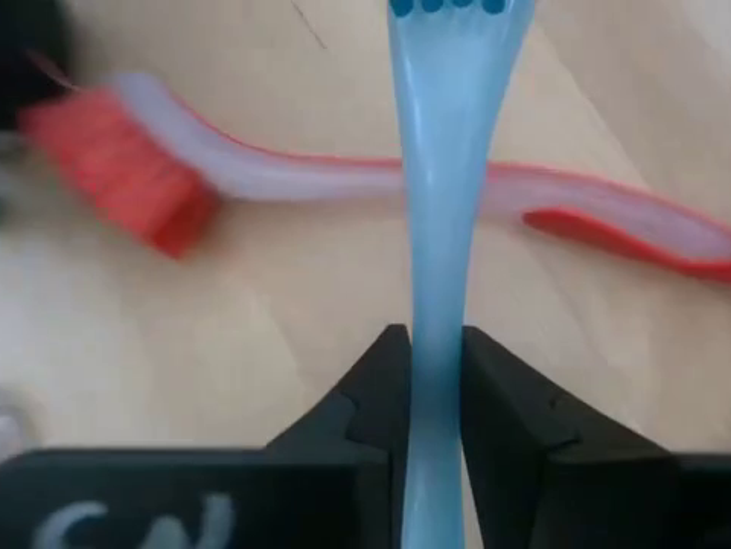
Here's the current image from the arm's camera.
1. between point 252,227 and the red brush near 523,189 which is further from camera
Point 252,227.
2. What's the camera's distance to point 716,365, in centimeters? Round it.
About 16cm.
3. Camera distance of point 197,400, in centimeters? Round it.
About 19cm.
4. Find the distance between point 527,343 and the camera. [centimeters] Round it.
About 17cm.
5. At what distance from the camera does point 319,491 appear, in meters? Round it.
About 0.03m.
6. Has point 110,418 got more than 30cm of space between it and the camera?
No.
